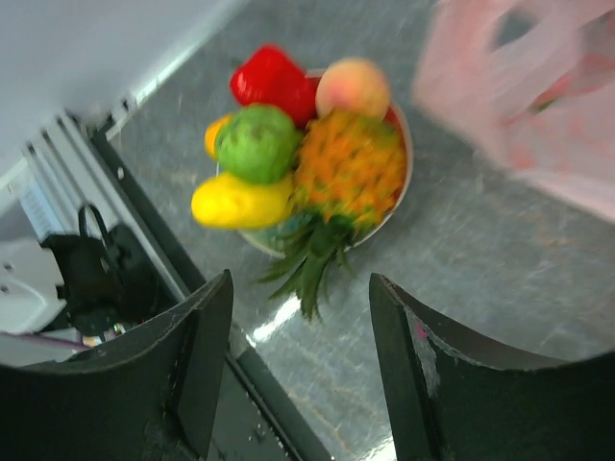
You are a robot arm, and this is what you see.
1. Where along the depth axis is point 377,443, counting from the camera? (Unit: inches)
14.3 in.
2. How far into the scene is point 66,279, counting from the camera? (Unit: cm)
31.4 cm.
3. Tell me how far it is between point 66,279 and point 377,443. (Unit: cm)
32.1 cm.
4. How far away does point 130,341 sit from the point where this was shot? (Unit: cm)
8.4 cm.
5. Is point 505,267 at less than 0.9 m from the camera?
Yes.
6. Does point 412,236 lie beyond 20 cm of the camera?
Yes.
